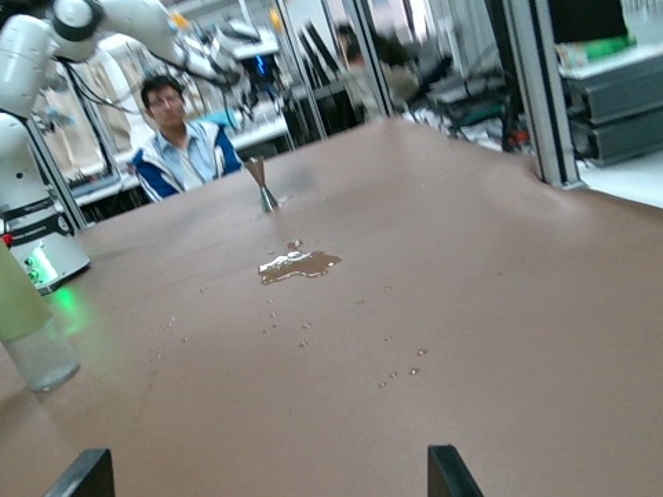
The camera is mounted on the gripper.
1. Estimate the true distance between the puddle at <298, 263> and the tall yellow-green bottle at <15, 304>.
397 millimeters.
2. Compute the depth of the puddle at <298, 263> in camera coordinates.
839 millimeters.
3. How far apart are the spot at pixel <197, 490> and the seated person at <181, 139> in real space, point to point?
2212 millimeters.
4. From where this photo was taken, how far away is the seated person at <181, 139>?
2442 millimeters.
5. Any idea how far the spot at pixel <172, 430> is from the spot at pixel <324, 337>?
187 millimeters.
